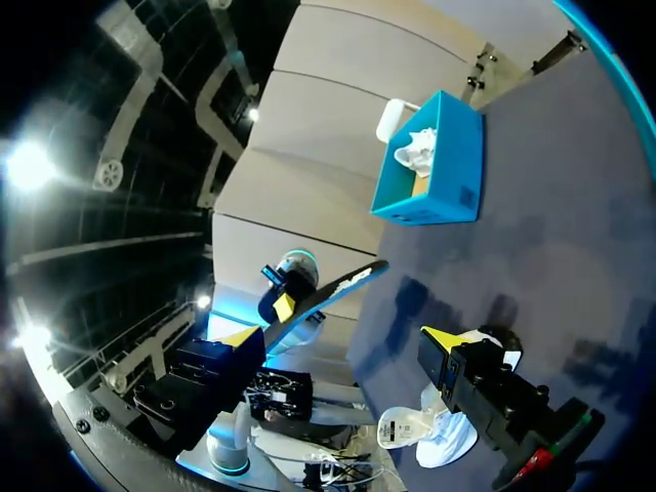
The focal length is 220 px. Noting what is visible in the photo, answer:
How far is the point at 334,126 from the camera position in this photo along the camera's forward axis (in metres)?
1.712

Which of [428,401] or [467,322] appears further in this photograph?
[467,322]

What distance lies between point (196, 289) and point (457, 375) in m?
6.015

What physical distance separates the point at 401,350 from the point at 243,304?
6.005 feet

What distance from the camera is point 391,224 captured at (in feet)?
2.944

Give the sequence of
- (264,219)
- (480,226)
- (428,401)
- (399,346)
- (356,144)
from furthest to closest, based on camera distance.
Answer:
(356,144) → (264,219) → (399,346) → (480,226) → (428,401)

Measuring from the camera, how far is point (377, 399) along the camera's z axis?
0.581 m

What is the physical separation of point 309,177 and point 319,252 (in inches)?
26.23

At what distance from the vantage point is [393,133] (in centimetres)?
170.3

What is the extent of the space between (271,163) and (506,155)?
1.819 metres

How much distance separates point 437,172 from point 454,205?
0.075 metres

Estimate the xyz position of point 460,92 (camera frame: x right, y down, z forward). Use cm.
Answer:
(115.2, -155.3, 143.3)

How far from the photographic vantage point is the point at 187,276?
4255 millimetres

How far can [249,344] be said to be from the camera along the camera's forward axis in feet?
0.290

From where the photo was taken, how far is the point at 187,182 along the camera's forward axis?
3.547 meters

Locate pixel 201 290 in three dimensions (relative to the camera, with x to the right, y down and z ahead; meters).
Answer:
(-3.781, 1.032, 4.831)

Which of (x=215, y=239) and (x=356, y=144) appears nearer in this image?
(x=215, y=239)

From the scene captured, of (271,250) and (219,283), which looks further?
(219,283)

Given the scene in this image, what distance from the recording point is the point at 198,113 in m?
2.902

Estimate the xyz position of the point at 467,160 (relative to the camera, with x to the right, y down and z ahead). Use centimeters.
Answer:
(27.7, -20.3, 38.8)

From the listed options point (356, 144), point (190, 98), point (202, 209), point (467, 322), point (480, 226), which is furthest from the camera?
point (202, 209)

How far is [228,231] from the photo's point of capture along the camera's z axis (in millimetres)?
1602

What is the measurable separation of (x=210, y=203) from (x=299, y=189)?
13.026 feet
